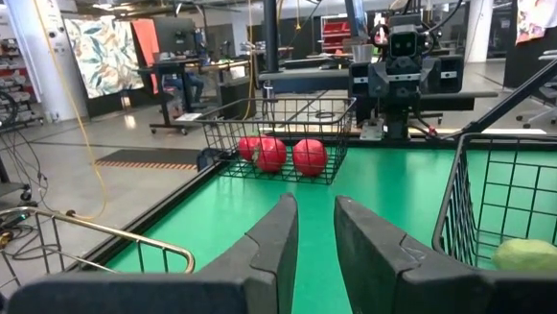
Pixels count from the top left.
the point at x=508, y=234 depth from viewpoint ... 378 mm
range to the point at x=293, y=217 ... 87 mm
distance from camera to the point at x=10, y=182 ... 2905 mm
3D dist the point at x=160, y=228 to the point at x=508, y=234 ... 477 mm
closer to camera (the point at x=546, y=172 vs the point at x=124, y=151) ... the point at x=546, y=172
